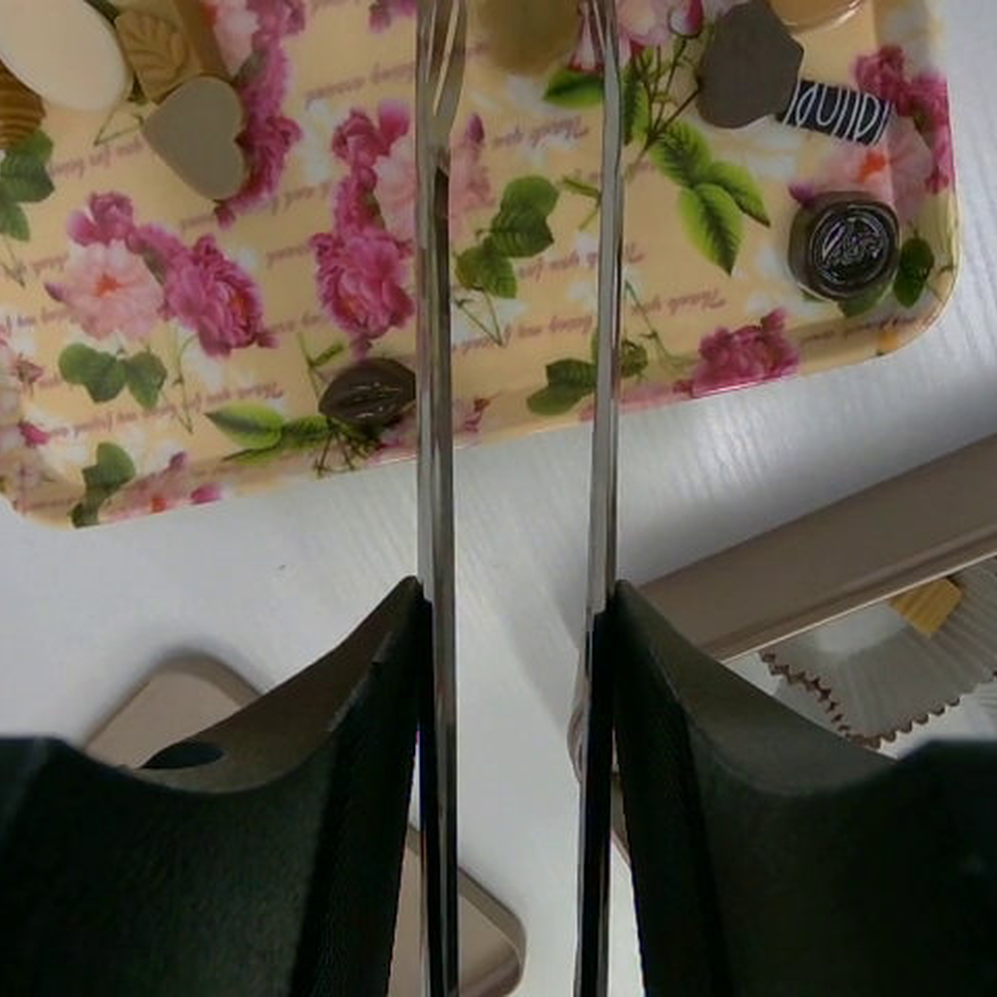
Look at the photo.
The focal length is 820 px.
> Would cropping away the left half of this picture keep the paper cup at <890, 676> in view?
Yes.
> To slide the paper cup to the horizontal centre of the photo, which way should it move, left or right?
Left.
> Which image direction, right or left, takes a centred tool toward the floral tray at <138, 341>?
Left.
